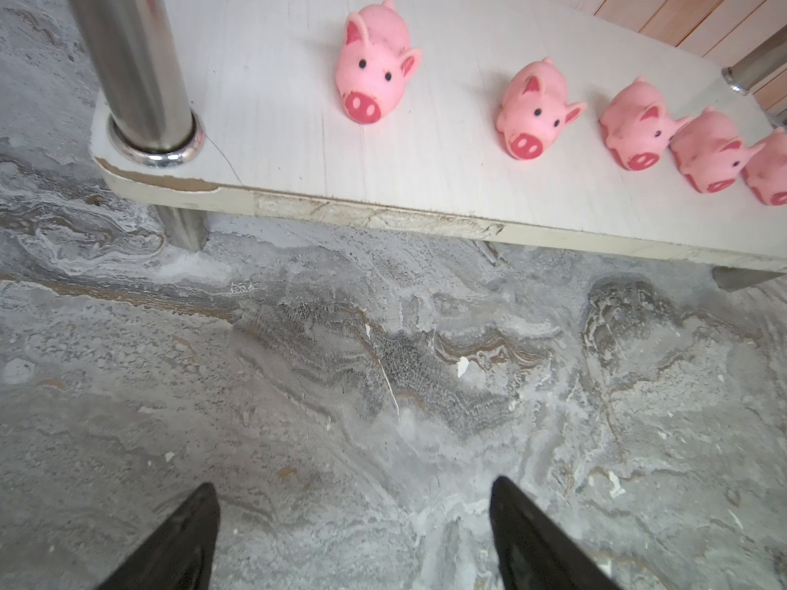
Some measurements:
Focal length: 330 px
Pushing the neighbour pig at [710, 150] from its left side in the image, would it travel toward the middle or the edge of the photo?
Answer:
the edge
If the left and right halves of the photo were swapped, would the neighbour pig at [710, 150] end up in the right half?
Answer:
no
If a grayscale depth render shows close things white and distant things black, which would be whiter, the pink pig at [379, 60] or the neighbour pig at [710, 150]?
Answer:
the pink pig
